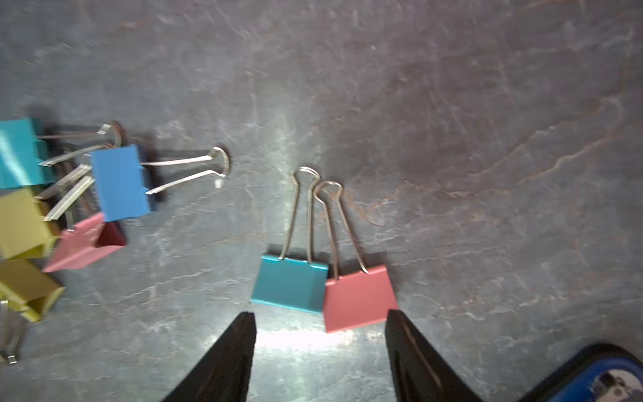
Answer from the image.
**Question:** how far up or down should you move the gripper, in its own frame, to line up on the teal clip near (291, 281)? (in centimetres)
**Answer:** Go 3.9 centimetres down.

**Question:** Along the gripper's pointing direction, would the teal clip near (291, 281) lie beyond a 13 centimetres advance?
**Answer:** nope

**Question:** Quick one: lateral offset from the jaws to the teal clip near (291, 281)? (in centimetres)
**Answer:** About 2.1 centimetres left.

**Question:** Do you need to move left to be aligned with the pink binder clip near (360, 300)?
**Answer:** nope

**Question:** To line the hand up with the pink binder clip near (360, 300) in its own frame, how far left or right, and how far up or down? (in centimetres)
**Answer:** It's 3.0 centimetres right and 4.5 centimetres down.

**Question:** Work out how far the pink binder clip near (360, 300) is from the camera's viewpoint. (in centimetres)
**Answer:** I'd estimate 16.1 centimetres.

